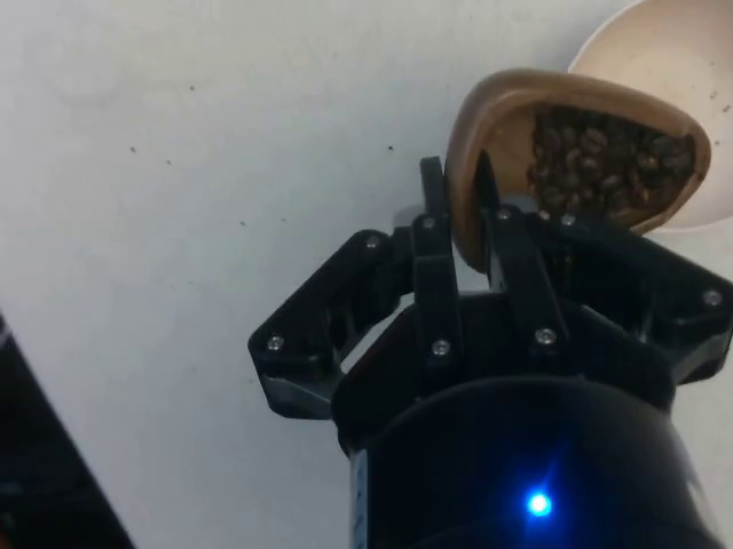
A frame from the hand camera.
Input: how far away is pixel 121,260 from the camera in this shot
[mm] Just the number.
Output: 494
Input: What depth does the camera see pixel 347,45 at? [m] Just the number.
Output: 0.397
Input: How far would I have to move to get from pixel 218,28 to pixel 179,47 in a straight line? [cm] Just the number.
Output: 2.8
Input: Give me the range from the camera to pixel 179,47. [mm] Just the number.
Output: 416
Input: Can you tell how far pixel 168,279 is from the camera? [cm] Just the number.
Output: 49.4
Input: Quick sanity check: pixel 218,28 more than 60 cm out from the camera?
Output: Nope.
